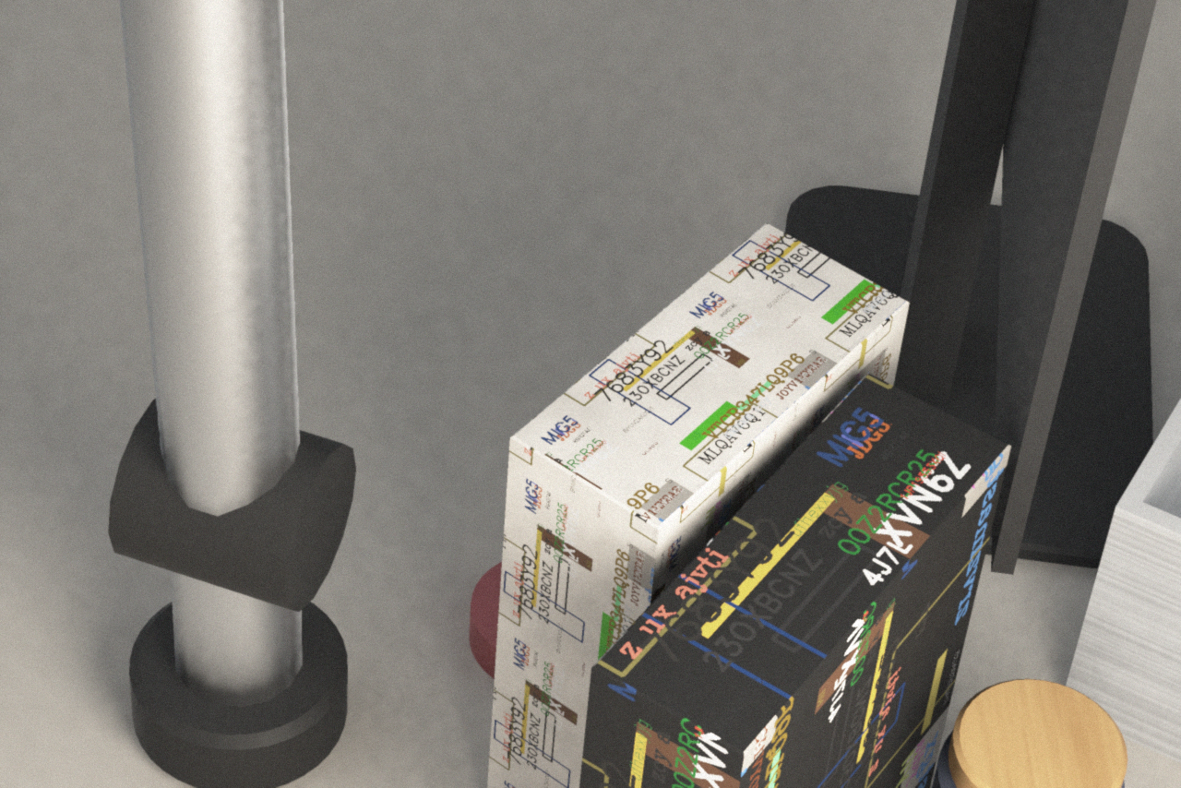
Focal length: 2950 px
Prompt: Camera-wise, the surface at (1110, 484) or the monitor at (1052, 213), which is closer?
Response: monitor at (1052, 213)

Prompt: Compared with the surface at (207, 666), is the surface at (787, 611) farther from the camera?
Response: No.

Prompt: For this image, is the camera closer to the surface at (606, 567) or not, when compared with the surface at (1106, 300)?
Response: Yes.

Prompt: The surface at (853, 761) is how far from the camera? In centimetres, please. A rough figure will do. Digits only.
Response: 102

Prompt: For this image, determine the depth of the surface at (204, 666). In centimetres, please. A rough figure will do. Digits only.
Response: 111

